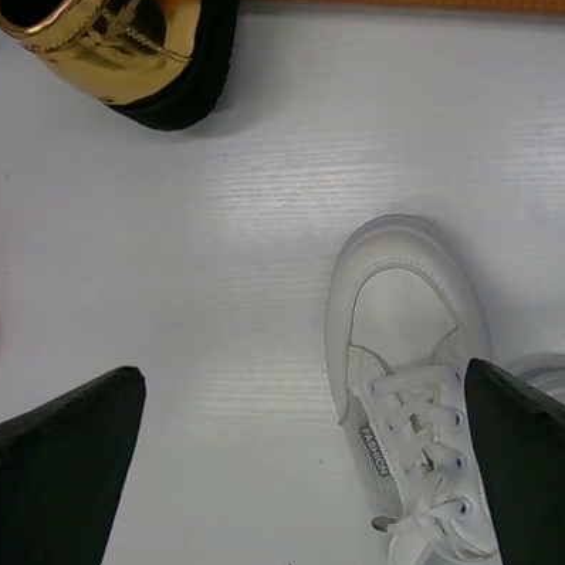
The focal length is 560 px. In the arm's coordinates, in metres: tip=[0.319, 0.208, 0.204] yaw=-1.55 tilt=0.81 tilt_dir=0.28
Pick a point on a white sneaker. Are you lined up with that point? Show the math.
White sneaker: at (406, 327)
Going straight down, the gripper lands at: (382, 318)
Error right in the image ≈ 0.013 m
Error up in the image ≈ -0.004 m
Image right, in the arm's axes = (cos(yaw), sin(yaw)) = (cos(-1.55), sin(-1.55)) = (0.021, -1.000)
Image up, in the arm's axes = (-sin(yaw), cos(yaw)) = (1.000, 0.021)
Move = error right · image right + error up · image up = 0.013 · (0.021, -1.000) + (-0.004) · (1.000, 0.021) = (-0.004, -0.013) m
Goal = tip + move = (0.319, 0.208) + (-0.004, -0.013) = (0.315, 0.195) m
Length of the move = √((-0.004)² + (-0.013)²) = 0.014 m
Lined up (within 0.02 m)? 0.014 < 0.02, so yes
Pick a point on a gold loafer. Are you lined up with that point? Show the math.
Gold loafer: at (135, 30)
Going straight down, the gripper lands at: (382, 318)
Error right in the image ≈ -0.091 m
Error up in the image ≈ 0.124 m
Image right, in the arm's axes = (cos(yaw), sin(yaw)) = (cos(-1.55), sin(-1.55)) = (0.021, -1.000)
Image up, in the arm's axes = (-sin(yaw), cos(yaw)) = (1.000, 0.021)
Move = error right · image right + error up · image up = -0.091 · (0.021, -1.000) + 0.124 · (1.000, 0.021) = (0.122, 0.094) m
Goal = tip + move = (0.319, 0.208) + (0.122, 0.094) = (0.441, 0.302) m
Length of the move = √(0.122² + 0.094²) = 0.154 m
Lined up (within 0.02 m)? 0.154 ≥ 0.02, so no
